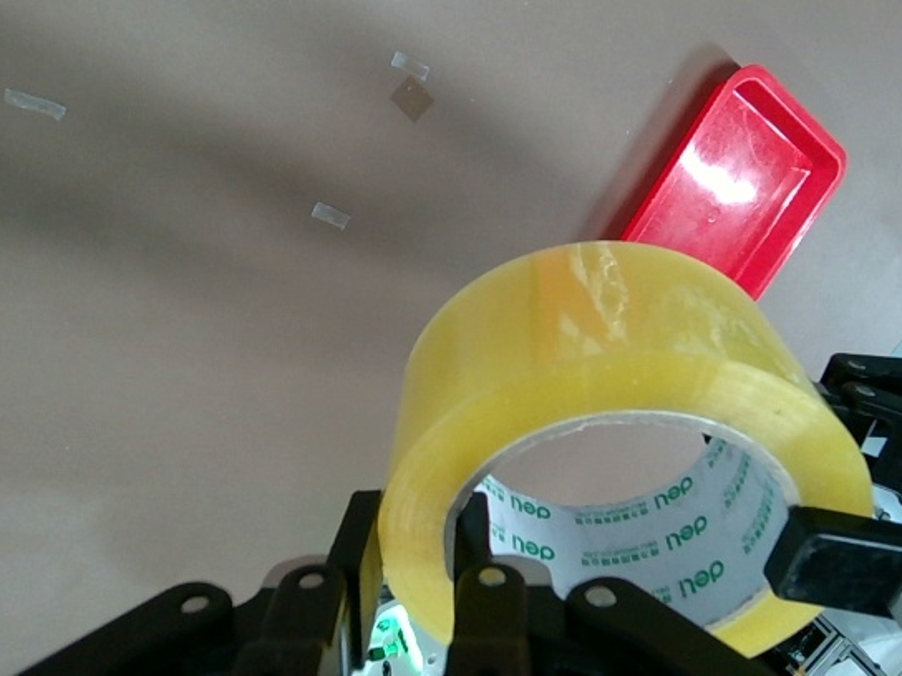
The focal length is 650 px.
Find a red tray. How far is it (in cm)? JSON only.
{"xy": [755, 171], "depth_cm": 73.7}
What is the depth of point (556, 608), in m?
0.12
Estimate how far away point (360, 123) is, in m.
0.50
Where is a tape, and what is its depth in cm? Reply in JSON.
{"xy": [574, 337], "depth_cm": 12.0}
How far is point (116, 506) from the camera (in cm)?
56.5
